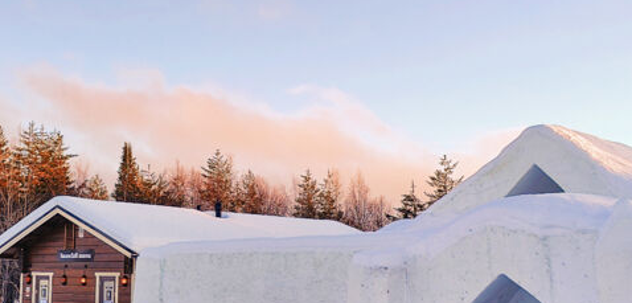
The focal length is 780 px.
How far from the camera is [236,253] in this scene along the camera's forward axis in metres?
15.3

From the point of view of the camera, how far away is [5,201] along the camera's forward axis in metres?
39.2

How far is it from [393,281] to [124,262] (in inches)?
424

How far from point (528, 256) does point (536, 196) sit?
1234 millimetres

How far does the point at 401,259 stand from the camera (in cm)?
1321

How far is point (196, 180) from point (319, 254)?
51.2 m

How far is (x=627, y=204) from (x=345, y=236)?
15.2ft

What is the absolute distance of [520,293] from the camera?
14727 mm

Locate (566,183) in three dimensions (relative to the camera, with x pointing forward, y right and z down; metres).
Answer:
(16.32, 4.68, 0.60)

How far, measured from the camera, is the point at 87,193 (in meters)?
52.2

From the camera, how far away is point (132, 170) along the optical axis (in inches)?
2120

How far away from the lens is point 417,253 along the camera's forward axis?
13.1m

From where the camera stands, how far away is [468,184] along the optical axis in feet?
56.6

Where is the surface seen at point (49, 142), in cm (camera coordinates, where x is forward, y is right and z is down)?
(4787, -1698, -55)

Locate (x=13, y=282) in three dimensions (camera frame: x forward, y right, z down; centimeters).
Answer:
(4040, -1633, 719)

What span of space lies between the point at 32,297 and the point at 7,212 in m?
15.3

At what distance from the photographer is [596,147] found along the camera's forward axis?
17.0m
